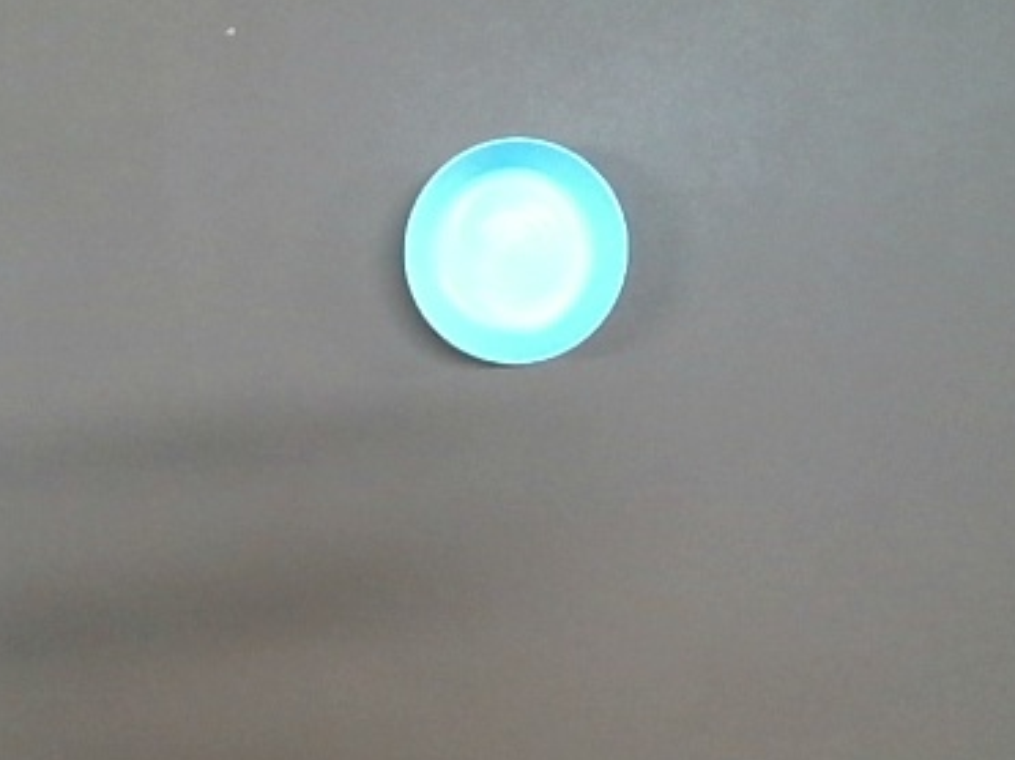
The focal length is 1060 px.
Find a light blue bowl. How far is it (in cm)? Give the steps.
Pixel: (515, 239)
Endpoints: (517, 138), (517, 362)
Apparent span = 362 - 138 = 224 px
Physical span: about 12.3 cm
Depth = focal length * physical span / apparent span = 1060 * 12.3 / 224 = 58.2 cm
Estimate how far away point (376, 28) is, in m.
0.585
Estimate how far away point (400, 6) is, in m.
0.582
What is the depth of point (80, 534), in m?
0.653
